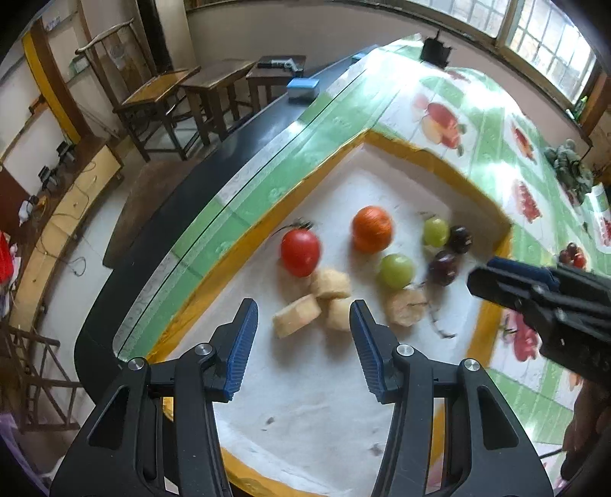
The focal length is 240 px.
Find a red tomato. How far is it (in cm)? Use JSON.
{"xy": [300, 247], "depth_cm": 16.3}
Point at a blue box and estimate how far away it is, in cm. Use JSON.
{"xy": [302, 87], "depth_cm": 27.0}
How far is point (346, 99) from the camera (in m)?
0.251
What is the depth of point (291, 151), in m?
0.225
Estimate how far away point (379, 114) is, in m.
0.248
